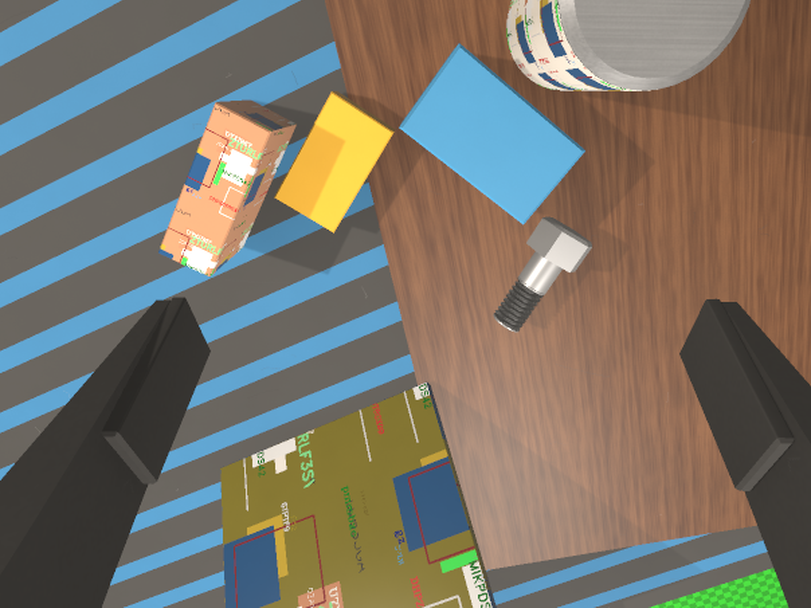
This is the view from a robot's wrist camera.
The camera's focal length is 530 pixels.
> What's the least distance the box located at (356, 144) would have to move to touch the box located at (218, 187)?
0.8 centimetres
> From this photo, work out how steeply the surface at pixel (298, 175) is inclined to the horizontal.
0°
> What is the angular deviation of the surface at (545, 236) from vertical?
30°
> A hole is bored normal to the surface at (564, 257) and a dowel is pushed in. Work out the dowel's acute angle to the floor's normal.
0°
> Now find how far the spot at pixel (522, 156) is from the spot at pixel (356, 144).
9.0 centimetres
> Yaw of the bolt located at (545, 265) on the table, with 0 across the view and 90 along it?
61°
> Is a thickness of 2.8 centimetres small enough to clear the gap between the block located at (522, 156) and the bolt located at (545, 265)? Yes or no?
no
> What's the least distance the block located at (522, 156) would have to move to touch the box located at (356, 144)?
0.6 centimetres
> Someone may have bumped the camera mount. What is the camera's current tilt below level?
68°
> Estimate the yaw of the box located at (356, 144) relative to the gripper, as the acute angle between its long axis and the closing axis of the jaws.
57°
